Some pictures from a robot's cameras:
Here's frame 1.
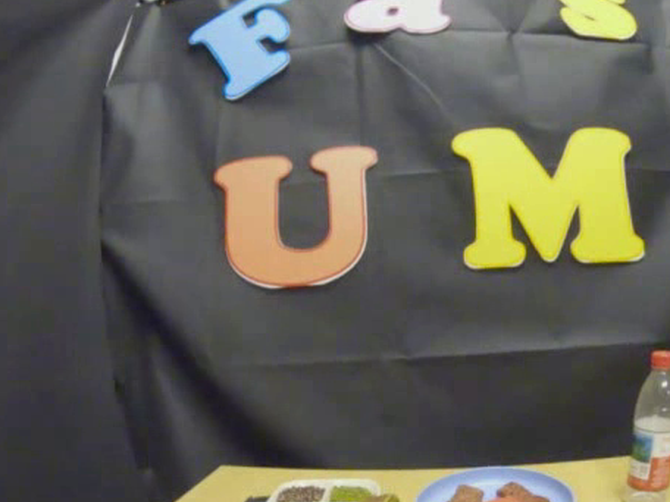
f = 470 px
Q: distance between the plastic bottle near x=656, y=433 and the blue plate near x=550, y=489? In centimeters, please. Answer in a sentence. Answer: In the real scene, the plastic bottle near x=656, y=433 and the blue plate near x=550, y=489 are separated by 17.2 cm, point to point.
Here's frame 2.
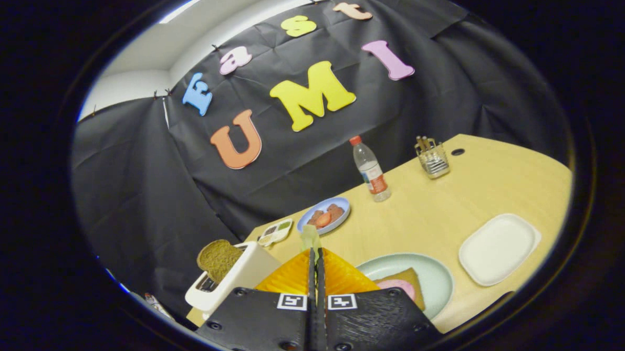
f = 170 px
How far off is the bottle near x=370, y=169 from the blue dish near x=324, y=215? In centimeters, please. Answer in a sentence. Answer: The distance of the blue dish near x=324, y=215 from the bottle near x=370, y=169 is about 23.1 cm.
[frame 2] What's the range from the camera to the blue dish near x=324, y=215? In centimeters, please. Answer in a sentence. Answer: The blue dish near x=324, y=215 has a depth from the camera of 55.3 cm.
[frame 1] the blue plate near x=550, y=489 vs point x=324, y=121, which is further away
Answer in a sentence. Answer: Ranking the blue plate near x=550, y=489 and point x=324, y=121 by depth, the farther comes out as point x=324, y=121.
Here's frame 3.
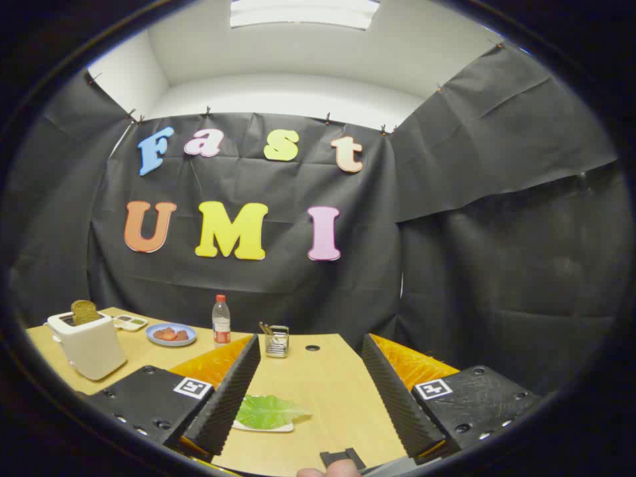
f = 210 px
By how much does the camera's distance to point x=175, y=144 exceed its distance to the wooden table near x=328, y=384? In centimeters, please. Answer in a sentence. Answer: From the camera, point x=175, y=144 is more distant than the wooden table near x=328, y=384 by 51.8 cm.
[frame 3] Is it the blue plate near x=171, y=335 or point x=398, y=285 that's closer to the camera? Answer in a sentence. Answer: Of the blue plate near x=171, y=335 and point x=398, y=285, the lower depth value goes to the blue plate near x=171, y=335.
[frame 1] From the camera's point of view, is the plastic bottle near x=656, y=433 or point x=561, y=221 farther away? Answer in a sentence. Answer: Of point x=561, y=221 and the plastic bottle near x=656, y=433, the more remote from the camera is point x=561, y=221.
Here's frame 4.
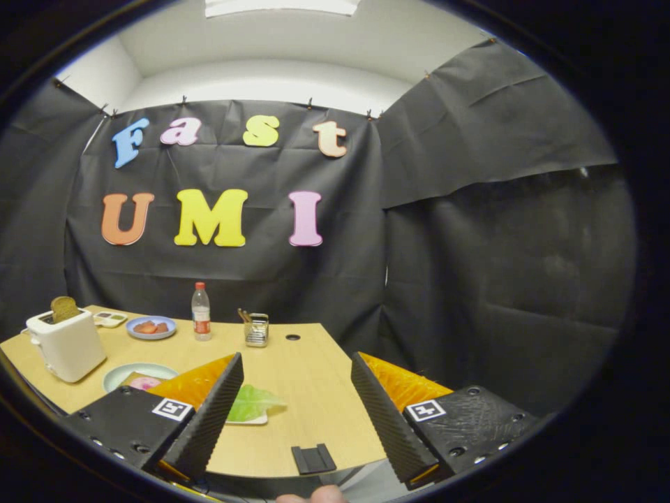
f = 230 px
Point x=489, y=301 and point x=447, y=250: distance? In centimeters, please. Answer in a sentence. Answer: Taking depth into account, point x=489, y=301 and point x=447, y=250 are 28.5 cm apart.
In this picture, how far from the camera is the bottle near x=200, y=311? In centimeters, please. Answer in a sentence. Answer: From the look of it, the bottle near x=200, y=311 is 62.0 cm from the camera.
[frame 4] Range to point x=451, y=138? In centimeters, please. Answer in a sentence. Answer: The camera sees point x=451, y=138 at a depth of 68.4 cm.
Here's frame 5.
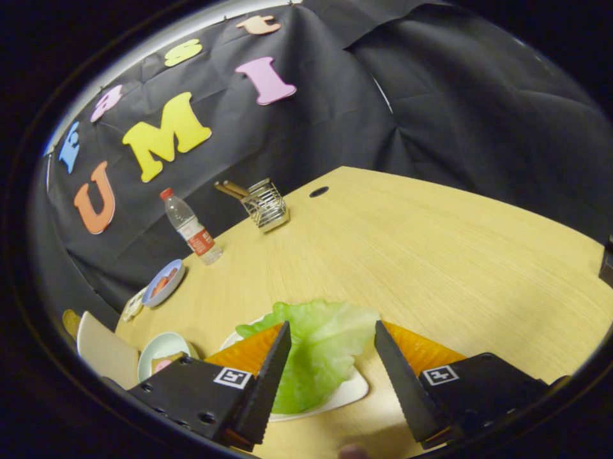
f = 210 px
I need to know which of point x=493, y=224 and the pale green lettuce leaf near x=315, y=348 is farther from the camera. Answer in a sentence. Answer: Depth comparison of point x=493, y=224 and the pale green lettuce leaf near x=315, y=348: the farther is point x=493, y=224.
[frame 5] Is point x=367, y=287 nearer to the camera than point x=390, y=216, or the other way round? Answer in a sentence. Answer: Looking at point x=390, y=216 and point x=367, y=287, the camera sits closer to point x=367, y=287.
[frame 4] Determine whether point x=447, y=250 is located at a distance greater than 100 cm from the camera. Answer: No.
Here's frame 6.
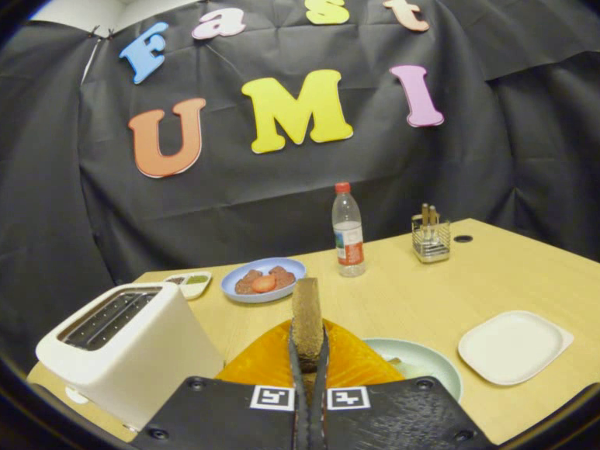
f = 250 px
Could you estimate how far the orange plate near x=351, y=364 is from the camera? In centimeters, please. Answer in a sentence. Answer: The orange plate near x=351, y=364 appears at a camera distance of 8.9 cm.
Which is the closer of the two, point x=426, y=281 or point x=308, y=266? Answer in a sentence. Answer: Comparing point x=426, y=281 and point x=308, y=266, the smaller distance from the camera belongs to point x=426, y=281.
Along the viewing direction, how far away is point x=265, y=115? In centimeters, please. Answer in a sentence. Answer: From the look of it, point x=265, y=115 is 79.2 cm from the camera.
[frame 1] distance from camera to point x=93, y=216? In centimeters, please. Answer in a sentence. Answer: From where the picture was taken, point x=93, y=216 is about 89.4 cm away.
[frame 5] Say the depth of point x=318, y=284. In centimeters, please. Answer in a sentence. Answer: Relative to the camera, point x=318, y=284 sits at a depth of 24.2 cm.
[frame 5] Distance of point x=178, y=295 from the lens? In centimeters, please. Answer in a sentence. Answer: From the lens, point x=178, y=295 is about 41.4 cm away.
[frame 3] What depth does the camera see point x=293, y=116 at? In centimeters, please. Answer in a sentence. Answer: The camera depth at point x=293, y=116 is 115.1 cm.
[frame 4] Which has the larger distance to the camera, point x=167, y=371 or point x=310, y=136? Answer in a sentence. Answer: Checking point x=167, y=371 against point x=310, y=136, the farther from the camera turns out to be point x=310, y=136.
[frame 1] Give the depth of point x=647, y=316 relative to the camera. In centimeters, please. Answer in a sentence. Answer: From the look of it, point x=647, y=316 is 75.6 cm from the camera.
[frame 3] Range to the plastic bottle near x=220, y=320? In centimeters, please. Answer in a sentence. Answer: Looking through the camera, the plastic bottle near x=220, y=320 is about 60.5 cm away.
